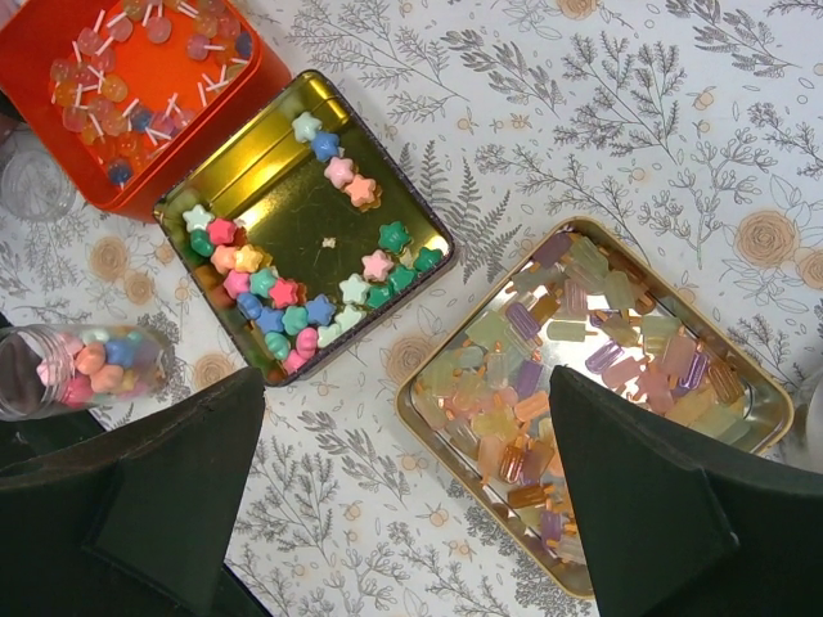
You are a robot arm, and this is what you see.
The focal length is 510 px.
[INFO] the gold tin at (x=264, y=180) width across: 0.175 m
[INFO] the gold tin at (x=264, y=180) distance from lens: 0.414 m
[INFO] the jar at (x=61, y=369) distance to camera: 0.350 m
